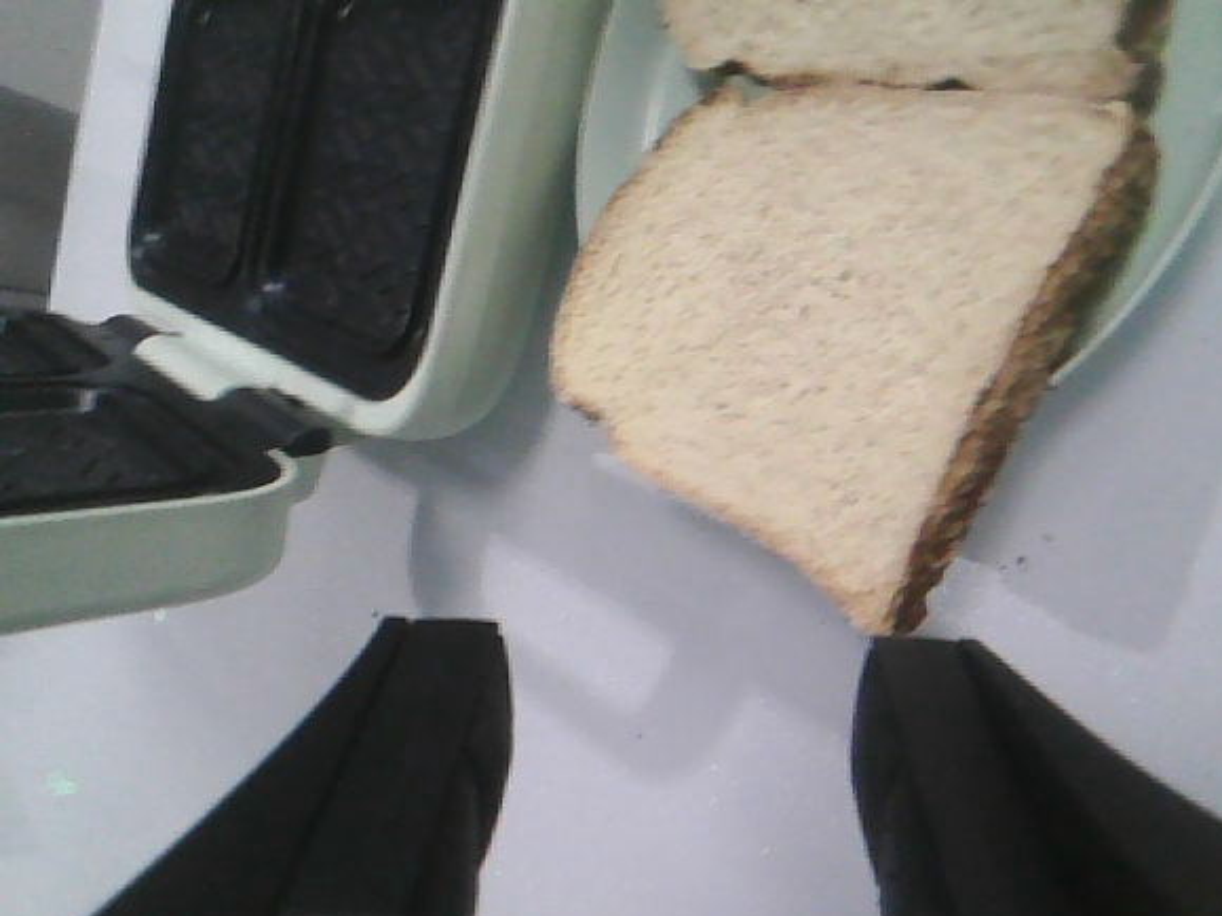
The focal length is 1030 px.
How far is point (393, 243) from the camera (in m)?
0.32
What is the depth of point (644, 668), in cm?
30.2
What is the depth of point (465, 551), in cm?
36.5
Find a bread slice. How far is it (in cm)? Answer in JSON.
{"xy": [817, 315], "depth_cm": 24.4}
